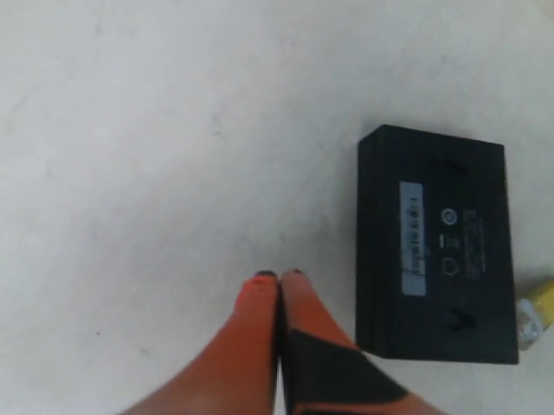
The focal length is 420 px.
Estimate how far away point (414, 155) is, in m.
0.154
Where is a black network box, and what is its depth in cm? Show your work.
Pixel: (435, 297)
Endpoints: (436, 360), (439, 135)
Apparent size = √((439 - 436)² + (360 - 135)²) = 225 px
Actual size ≈ 7.8 cm
Depth = focal length × actual size / apparent size = 420 × 7.8 / 225 = 14.6 cm
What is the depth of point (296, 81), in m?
0.174
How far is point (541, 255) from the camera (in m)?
0.187
